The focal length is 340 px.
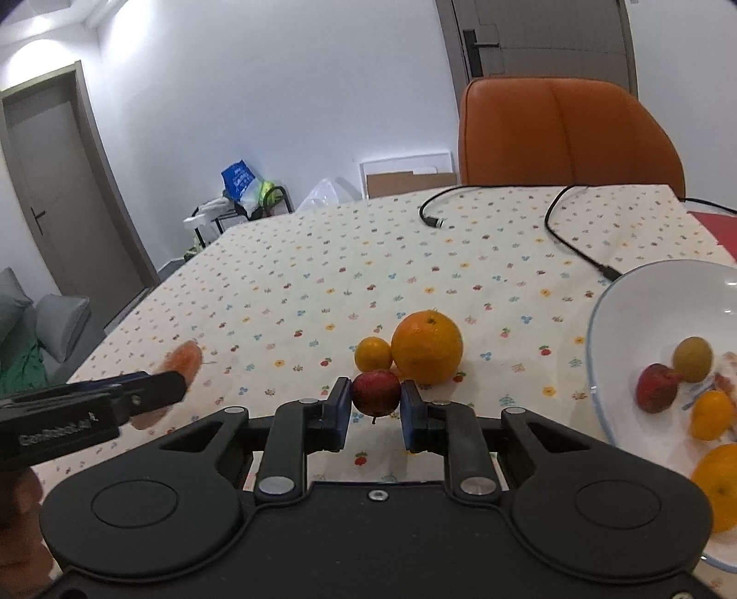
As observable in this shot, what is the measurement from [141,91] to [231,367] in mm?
2536

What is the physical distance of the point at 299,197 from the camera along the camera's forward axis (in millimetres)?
1844

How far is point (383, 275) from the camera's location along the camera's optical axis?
11.86 inches

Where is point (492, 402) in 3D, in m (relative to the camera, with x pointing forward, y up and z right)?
(0.172, -0.052, 0.061)

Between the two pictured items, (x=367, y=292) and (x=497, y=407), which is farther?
(x=367, y=292)

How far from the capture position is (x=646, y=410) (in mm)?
127

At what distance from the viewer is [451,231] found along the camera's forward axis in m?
0.343

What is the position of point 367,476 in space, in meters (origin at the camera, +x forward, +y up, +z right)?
(0.153, -0.083, -0.005)

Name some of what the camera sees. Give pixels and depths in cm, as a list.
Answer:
- counter (285, 258): 38.0 cm

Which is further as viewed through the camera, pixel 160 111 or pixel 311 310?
pixel 160 111

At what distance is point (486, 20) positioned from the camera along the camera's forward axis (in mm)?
1046

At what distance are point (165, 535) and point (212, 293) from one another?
35.6cm

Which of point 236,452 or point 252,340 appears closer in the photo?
point 236,452

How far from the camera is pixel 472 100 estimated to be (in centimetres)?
45.9

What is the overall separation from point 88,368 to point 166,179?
2.287m

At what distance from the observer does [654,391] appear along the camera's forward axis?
122mm

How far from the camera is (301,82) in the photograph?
1.436 meters

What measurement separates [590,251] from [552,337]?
11.6cm
